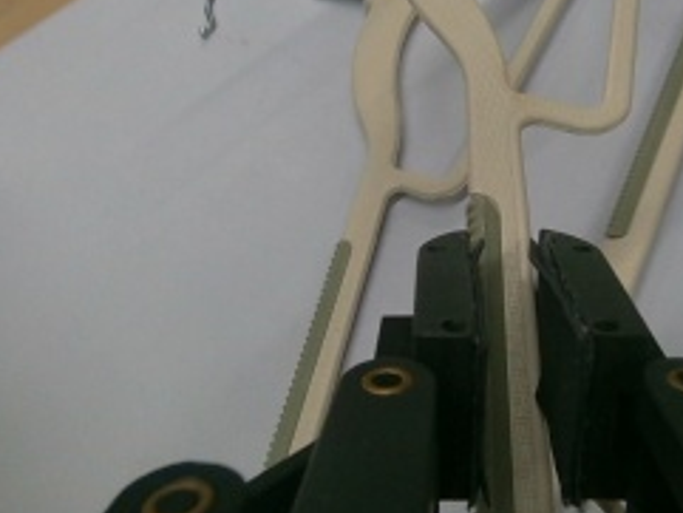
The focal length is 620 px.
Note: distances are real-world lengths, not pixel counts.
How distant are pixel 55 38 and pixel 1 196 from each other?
0.087 metres

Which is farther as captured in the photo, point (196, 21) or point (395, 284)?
point (196, 21)

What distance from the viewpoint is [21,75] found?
0.972 ft

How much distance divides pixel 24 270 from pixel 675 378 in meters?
0.227

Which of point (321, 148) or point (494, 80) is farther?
point (321, 148)

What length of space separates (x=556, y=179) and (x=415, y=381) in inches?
5.11

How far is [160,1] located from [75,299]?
0.483 feet

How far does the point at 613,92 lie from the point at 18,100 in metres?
0.246

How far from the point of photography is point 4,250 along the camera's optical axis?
0.245 metres

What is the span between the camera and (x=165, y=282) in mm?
213

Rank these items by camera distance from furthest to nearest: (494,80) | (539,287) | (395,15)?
(395,15), (494,80), (539,287)

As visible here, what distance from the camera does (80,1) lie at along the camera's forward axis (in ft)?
1.024

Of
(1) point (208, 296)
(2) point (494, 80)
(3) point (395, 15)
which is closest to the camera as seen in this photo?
(2) point (494, 80)

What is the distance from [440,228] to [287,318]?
0.054 meters

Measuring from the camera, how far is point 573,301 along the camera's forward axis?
79mm

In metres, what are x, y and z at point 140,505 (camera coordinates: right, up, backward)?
(-0.018, -0.023, -0.061)

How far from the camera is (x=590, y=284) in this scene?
0.082 meters

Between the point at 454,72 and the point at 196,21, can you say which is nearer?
the point at 454,72

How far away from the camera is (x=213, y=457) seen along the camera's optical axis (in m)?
0.177

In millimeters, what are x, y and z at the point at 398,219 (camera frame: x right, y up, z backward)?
(18, 12, -194)

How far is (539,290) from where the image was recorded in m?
0.093

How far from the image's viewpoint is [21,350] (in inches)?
8.64

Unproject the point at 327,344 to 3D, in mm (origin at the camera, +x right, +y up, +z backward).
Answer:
(-3, -25, -179)
